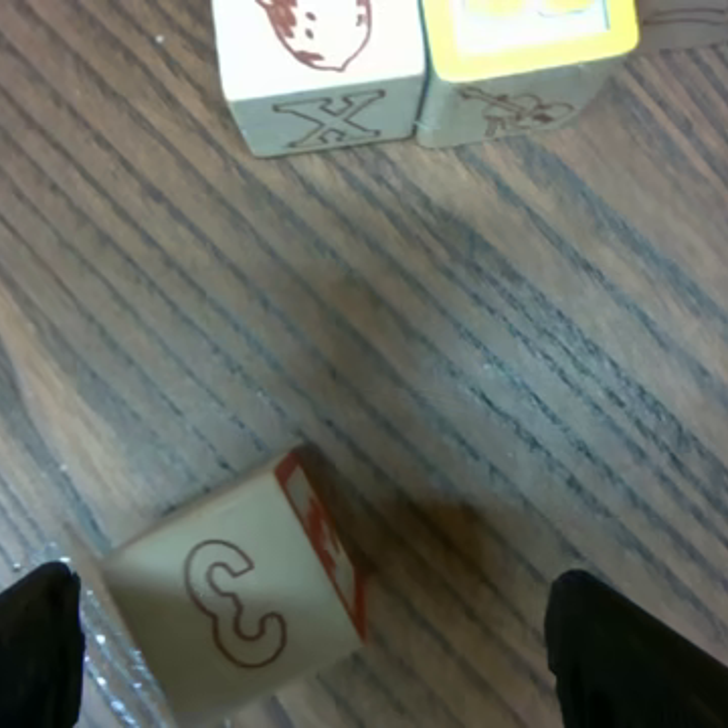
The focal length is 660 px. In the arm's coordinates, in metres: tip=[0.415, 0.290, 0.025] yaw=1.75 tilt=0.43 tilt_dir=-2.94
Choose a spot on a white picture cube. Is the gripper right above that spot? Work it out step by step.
White picture cube: pixel (320, 57)
Going straight down, the gripper lands at: (328, 599)
Gap right in the image ≈ -0.001 m
Gap up in the image ≈ 0.079 m
Image right, in the arm's axes = (cos(yaw), sin(yaw)) = (cos(1.75), sin(1.75)) = (-0.178, 0.984)
Image up, in the arm's axes = (-sin(yaw), cos(yaw)) = (-0.984, -0.178)
Move = gap right × image right + gap up × image up = -0.001 × (-0.178, 0.984) + 0.079 × (-0.984, -0.178) = (-0.078, -0.015) m
Target = tip + move = (0.415, 0.290) + (-0.078, -0.015) = (0.337, 0.275) m
Distance to move = √((-0.078)² + (-0.015)²) = 0.079 m
Lined up (within 0.02 m)? 0.079 ≥ 0.02, so no
